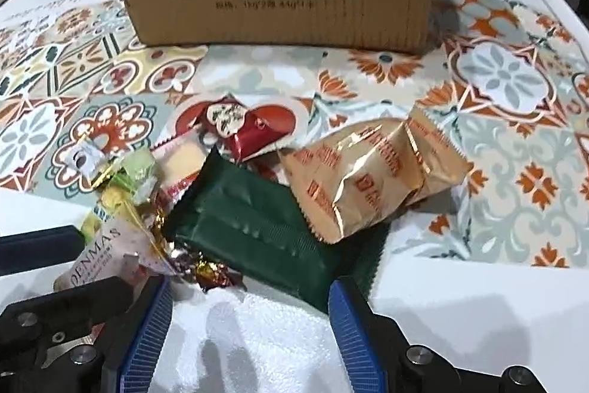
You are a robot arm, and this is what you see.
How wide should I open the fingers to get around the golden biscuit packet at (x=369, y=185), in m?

The golden biscuit packet at (x=369, y=185): about 0.045 m.

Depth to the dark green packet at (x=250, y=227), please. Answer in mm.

It's about 154 mm away.

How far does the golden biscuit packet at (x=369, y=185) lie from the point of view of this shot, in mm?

Maybe 144 mm.

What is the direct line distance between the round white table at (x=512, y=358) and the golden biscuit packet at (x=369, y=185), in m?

Somewhere around 0.104 m.

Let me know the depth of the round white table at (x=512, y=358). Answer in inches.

4.6 in.

